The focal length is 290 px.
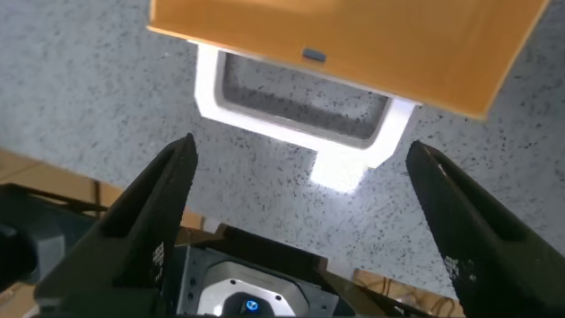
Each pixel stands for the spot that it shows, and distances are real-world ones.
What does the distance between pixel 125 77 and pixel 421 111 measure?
246 mm

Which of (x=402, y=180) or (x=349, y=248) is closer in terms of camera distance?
(x=402, y=180)

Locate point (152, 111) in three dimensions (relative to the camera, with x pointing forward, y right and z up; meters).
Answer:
(0.260, -0.116, 0.042)

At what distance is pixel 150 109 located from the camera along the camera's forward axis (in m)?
0.259

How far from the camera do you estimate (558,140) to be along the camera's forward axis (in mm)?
205

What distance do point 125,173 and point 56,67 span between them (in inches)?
4.45

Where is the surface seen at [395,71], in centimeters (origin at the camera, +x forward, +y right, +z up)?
(20.6, 7.9, 6.2)

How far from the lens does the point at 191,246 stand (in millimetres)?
376

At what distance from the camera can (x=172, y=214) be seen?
93mm

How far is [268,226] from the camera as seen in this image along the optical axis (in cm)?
28.3

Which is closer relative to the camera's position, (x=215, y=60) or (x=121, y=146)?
(x=215, y=60)

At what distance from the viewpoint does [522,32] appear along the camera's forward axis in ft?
0.455

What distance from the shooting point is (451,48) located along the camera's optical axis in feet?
0.640

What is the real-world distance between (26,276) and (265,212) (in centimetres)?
36.5

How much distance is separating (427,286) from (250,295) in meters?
0.210

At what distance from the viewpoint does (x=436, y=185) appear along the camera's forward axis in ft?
0.329
